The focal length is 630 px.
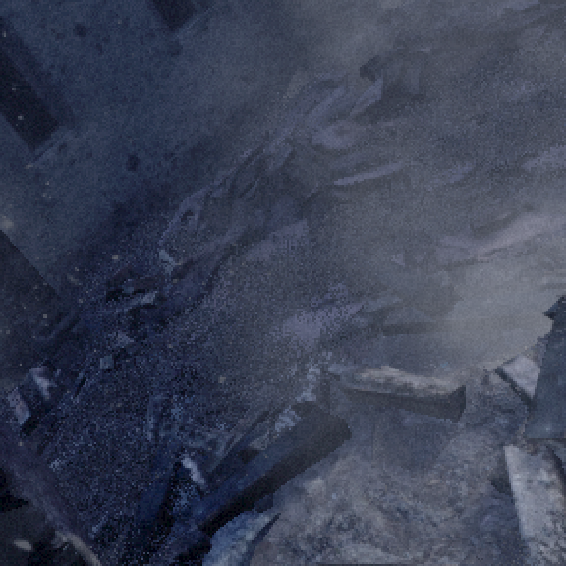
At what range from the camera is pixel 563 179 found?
228 inches

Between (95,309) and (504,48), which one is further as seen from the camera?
(95,309)

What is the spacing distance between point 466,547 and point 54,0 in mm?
8434

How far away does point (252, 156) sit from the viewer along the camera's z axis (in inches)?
318

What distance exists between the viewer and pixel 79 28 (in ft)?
29.0

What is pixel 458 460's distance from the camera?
4012 mm

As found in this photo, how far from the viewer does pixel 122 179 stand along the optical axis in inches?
373

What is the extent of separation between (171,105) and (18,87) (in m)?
2.34

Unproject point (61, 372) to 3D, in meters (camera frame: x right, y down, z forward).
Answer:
(-2.78, 1.12, 7.46)

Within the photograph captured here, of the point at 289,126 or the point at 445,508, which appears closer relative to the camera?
the point at 445,508

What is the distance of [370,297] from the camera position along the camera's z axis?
5447mm

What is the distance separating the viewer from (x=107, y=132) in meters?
9.25

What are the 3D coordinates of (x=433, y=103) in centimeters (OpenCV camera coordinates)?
(153, -192, 758)

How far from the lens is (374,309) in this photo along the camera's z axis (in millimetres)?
5358

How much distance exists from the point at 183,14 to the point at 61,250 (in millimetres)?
4136

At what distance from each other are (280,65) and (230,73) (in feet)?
3.17

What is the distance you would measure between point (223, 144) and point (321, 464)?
705cm

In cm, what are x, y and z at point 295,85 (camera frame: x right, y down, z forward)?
(10, -327, 1120)

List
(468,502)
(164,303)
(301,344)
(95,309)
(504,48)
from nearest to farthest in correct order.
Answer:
(468,502)
(301,344)
(164,303)
(504,48)
(95,309)

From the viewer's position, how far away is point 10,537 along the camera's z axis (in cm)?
397

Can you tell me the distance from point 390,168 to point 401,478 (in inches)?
142

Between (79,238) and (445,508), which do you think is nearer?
(445,508)

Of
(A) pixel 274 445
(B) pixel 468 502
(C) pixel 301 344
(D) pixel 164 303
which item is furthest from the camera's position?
(D) pixel 164 303
